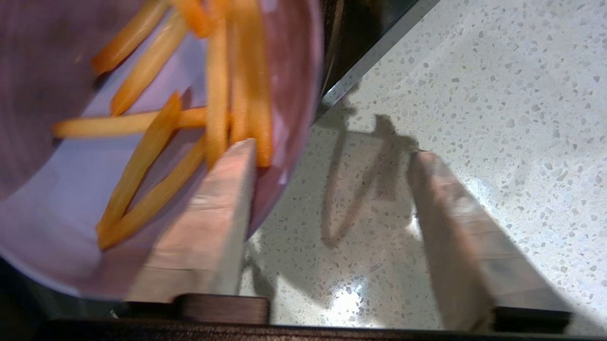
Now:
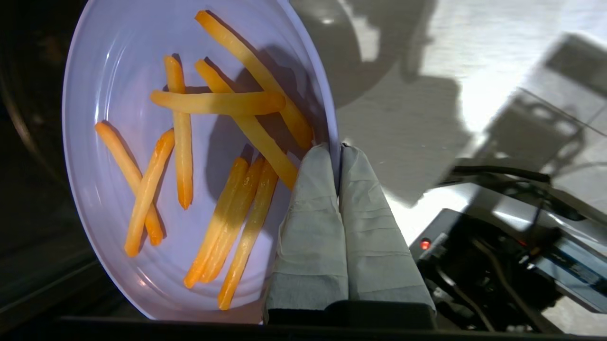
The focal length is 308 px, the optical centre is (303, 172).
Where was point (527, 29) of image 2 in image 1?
out of view
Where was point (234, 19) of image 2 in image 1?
out of view
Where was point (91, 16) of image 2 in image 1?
out of view
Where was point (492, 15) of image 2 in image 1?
out of view
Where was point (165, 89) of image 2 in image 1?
out of view
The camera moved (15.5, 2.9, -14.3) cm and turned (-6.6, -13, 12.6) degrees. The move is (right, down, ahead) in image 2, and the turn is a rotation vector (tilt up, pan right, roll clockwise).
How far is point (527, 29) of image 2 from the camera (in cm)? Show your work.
Match in image 1: out of view, so can't triangulate
Depth ≈ 20.2 cm
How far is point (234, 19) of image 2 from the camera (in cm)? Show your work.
Match in image 1: out of view, so can't triangulate
Depth ≈ 15.2 cm
